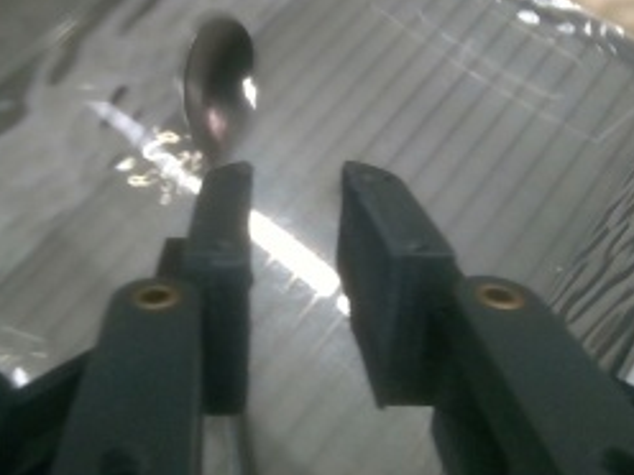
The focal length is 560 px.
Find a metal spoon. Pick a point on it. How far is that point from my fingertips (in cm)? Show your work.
Where the fingertips would meet: pixel (291, 204), depth ~ 11.2 cm
Metal spoon: pixel (218, 93), depth ~ 21.6 cm
Ahead = object depth - fingertip depth = 21.6 - 11.2 = 10.4 cm
Right of the fingertips ~ -2.0 cm
Down from the fingertips ~ -3.7 cm
Total distance = sqrt(ahead**2 + right**2 + down**2) = sqrt(10.4**2 + (-2.0)**2 + (-3.7)**2) = 11.2 cm
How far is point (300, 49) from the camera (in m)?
0.231
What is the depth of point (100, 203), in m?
0.207
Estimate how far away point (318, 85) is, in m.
0.224
